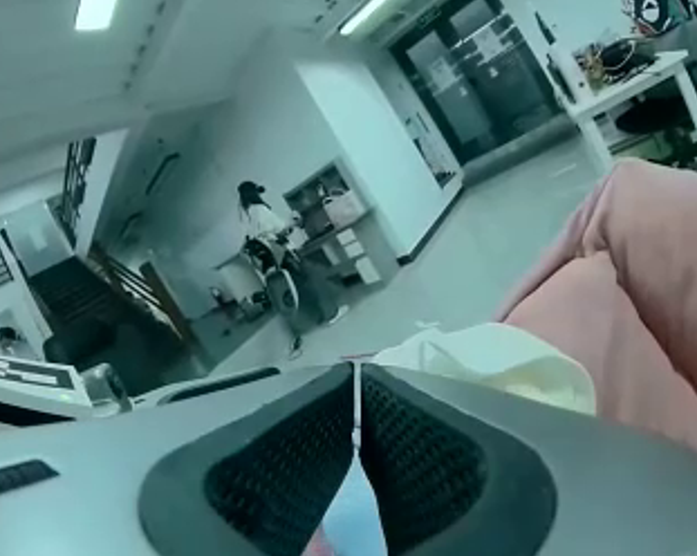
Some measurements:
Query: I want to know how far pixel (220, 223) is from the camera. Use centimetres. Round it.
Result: 440cm
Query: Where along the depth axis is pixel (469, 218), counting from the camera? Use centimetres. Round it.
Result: 349cm
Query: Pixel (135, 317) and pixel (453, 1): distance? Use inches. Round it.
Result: 275in
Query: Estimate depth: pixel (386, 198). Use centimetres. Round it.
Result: 335cm
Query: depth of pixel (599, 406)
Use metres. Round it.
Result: 0.20m
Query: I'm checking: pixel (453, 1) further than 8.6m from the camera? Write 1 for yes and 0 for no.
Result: 0
